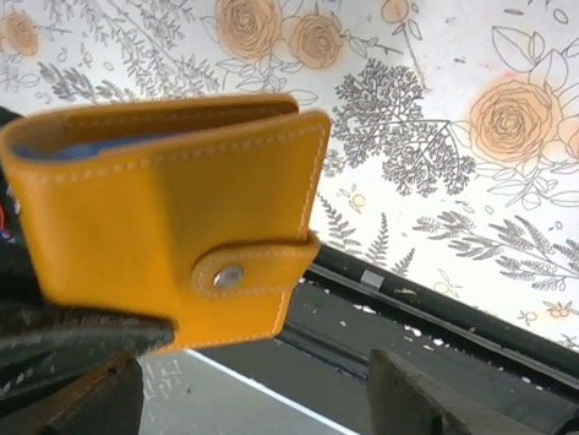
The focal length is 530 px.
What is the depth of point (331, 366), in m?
0.394
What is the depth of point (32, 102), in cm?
39.0
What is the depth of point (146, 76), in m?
0.333
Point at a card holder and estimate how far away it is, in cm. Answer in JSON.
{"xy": [162, 217], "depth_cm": 13.6}
